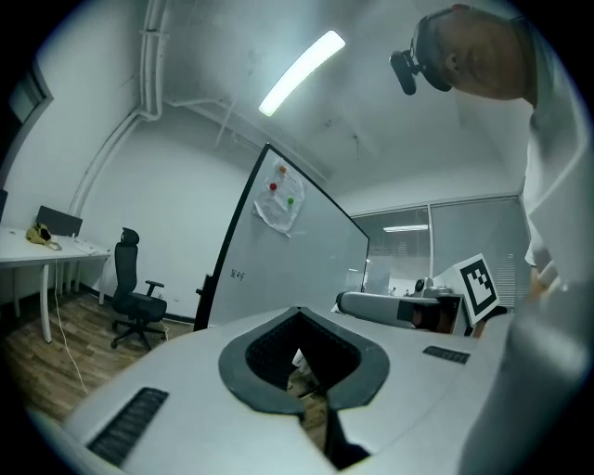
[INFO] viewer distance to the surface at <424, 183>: 1.527 meters
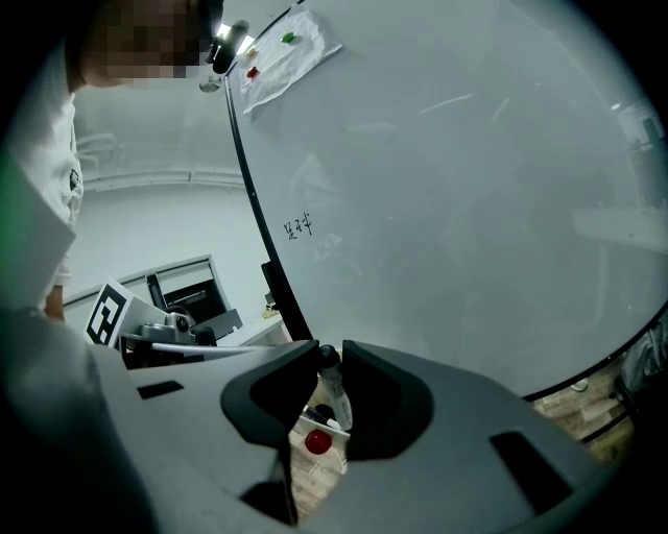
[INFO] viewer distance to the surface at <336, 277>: 0.197 meters
